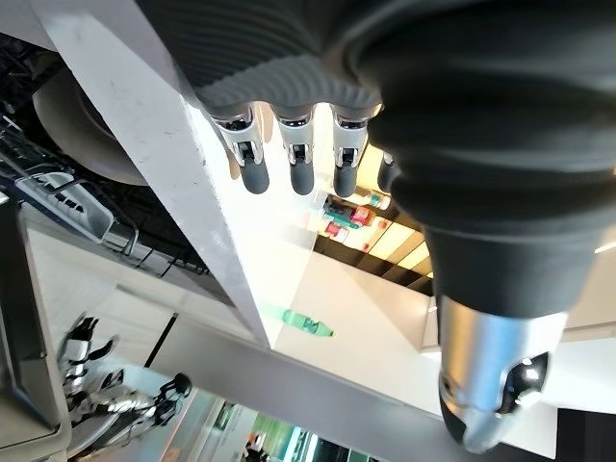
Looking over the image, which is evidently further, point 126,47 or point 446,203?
point 126,47

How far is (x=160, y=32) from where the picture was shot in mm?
79

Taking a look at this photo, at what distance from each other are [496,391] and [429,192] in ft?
0.220

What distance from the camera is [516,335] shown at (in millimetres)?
79

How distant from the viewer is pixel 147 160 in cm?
16.1

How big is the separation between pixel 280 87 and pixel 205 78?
0.023 meters

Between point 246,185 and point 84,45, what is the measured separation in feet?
0.266

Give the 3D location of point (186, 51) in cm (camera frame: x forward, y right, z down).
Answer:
(8.2, -3.5, -5.4)

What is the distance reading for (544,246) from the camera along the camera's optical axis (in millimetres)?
63

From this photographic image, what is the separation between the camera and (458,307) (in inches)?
3.28

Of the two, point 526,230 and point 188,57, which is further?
point 188,57

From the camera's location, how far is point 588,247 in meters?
0.063

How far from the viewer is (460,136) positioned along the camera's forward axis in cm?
5.6

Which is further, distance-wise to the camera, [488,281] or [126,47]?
[126,47]

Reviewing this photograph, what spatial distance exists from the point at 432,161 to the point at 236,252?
205 millimetres

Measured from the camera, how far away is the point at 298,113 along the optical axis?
116mm

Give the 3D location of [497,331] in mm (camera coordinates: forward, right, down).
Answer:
(80, 48, 22)
